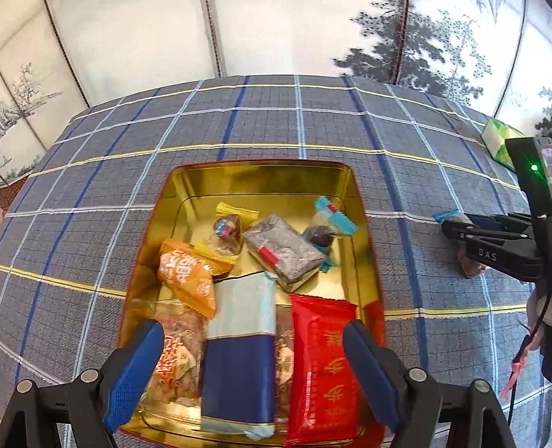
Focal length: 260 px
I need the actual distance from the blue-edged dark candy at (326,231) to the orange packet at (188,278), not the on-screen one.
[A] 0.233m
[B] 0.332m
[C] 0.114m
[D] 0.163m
C
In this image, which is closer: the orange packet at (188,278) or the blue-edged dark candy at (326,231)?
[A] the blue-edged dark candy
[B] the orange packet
B
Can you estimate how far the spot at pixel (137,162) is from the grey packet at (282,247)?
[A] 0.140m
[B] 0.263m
B
